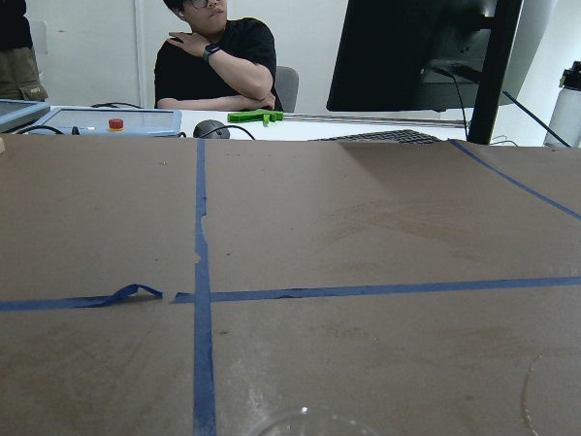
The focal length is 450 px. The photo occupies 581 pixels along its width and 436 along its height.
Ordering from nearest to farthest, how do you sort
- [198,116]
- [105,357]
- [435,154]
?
[105,357] < [435,154] < [198,116]

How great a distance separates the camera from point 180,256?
13.69 inches

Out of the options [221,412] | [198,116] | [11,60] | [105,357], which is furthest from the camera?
[11,60]

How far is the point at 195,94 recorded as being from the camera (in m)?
1.52

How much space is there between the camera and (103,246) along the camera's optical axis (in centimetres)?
35.4

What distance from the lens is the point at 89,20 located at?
2.20m

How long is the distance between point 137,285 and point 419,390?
0.614 ft

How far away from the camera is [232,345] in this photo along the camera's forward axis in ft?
0.86

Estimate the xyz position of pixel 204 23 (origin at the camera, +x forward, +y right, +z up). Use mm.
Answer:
(1523, -293, 660)

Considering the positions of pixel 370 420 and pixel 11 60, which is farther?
pixel 11 60

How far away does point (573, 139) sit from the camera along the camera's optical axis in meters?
0.87

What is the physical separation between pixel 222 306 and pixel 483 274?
210 millimetres

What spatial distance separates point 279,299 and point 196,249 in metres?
0.09

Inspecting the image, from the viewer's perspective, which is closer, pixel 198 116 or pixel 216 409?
pixel 216 409

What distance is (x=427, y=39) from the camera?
747 millimetres

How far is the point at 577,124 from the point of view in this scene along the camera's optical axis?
86.1 cm

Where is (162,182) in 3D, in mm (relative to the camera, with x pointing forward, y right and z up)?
(492, -141, 39)

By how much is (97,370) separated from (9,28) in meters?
1.57

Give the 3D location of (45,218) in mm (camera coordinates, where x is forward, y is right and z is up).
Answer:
(388, -213, -1)

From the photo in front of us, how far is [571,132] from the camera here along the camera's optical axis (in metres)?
0.86

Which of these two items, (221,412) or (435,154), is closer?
(221,412)

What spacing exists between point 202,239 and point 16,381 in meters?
0.18

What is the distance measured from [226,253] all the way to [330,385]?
15.2 cm
